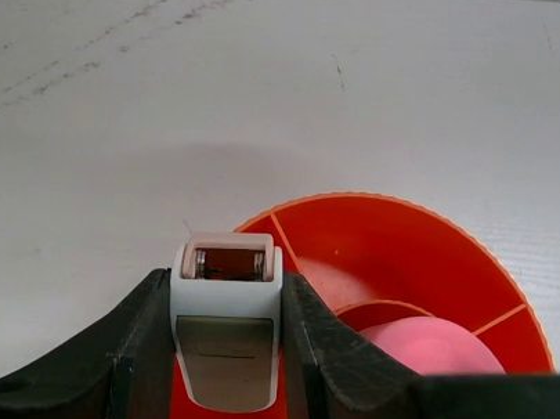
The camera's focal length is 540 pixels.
Okay, the spot at (174, 219) versus the spot at (318, 346): which one's closer to the camera?
a) the spot at (318, 346)
b) the spot at (174, 219)
Answer:
a)
Does the camera see the spot at (487, 118) at a greater distance than the spot at (389, 246)?
a) Yes
b) No
Answer:
a)
does the spot at (159, 239) sit further than 30 in away from the lens
a) No
b) Yes
Answer:
a)
Q: distance between the spot at (159, 239) and the spot at (339, 170)?
a) 1.0 in
b) 4.3 in
c) 1.6 in
d) 2.6 in
Answer:
b)
I want to know how far the spot at (339, 170) is from the camera.
a) 4.1 in
b) 21.4 in
c) 12.3 in
d) 7.1 in
Answer:
c)
Length of the straight line joining the spot at (487, 118) and the spot at (318, 346)?
a) 2.5 in
b) 24.0 in
c) 11.3 in
d) 5.3 in
Answer:
c)
Next, the distance between the spot at (13, 62) and the spot at (389, 246).
a) 15.9 in
b) 27.8 in
c) 9.1 in
Answer:
c)
What's the depth to the spot at (13, 62)?
a) 4.5 in
b) 11.8 in
c) 7.3 in
Answer:
b)
